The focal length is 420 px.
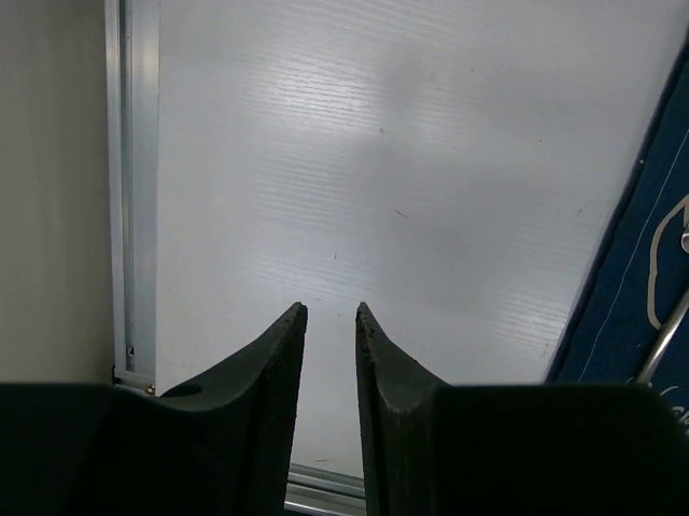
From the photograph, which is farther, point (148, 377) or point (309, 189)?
point (148, 377)

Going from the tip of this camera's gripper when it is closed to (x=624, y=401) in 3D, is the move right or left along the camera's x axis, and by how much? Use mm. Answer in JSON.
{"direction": "right", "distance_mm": 28}

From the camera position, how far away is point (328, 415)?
1.168ft

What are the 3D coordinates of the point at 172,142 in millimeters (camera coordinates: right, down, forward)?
(-118, -82, 289)

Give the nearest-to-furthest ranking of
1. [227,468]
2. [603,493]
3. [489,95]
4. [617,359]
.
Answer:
[603,493] → [227,468] → [489,95] → [617,359]

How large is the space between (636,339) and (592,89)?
0.582 ft

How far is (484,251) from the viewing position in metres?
0.29

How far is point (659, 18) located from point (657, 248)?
5.42 inches

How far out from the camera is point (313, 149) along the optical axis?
28.0cm

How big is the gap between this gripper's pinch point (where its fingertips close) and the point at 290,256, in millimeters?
164

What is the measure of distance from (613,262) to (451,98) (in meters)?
0.15

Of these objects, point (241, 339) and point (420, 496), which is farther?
point (241, 339)

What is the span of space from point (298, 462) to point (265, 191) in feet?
0.81

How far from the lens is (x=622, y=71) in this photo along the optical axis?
0.24 m

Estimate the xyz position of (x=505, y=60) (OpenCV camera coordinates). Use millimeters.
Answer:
(96, -120, 249)

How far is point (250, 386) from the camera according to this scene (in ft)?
0.26

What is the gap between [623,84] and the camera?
0.25 m

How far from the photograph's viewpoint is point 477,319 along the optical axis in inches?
12.21

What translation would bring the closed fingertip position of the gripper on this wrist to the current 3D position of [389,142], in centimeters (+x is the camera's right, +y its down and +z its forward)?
(3.5, -9.4, 12.4)

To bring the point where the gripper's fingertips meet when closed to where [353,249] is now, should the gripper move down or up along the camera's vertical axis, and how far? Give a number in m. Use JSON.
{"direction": "up", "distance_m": 0.025}

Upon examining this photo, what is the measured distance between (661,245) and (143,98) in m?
0.36

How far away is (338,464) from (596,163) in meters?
0.31

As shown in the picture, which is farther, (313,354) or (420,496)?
(313,354)

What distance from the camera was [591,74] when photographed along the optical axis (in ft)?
0.81

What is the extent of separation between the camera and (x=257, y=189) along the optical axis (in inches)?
11.57

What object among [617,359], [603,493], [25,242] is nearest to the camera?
[603,493]

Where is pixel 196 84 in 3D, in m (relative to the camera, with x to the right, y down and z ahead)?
(-0.096, -0.116, 0.273)
